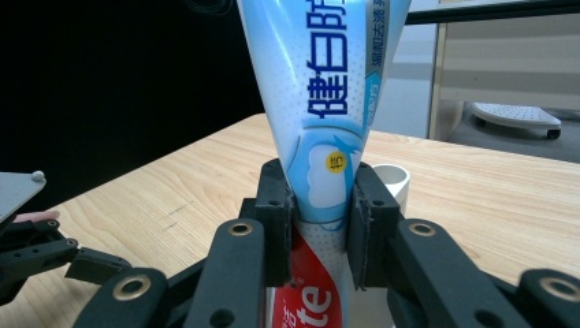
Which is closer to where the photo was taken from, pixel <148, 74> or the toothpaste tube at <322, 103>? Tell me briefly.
the toothpaste tube at <322, 103>
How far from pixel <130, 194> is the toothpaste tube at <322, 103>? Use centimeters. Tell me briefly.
Close to 35.5cm.
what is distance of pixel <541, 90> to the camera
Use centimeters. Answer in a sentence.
I'd say 108.9cm.
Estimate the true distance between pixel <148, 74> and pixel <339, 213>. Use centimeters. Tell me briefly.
Roughly 123.0cm.
